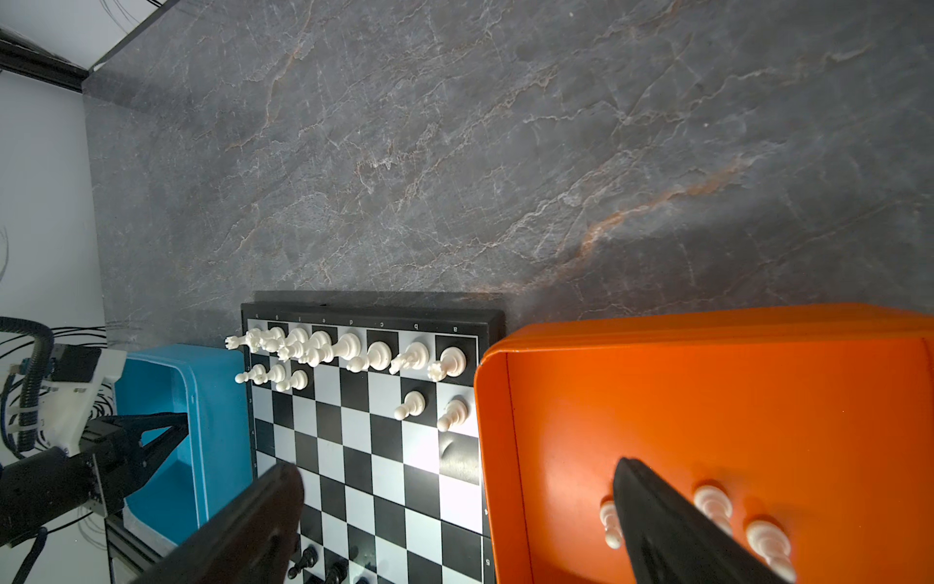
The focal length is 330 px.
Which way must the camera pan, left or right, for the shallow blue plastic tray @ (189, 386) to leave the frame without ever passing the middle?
right
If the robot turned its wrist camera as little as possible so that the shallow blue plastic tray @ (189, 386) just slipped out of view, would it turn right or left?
right
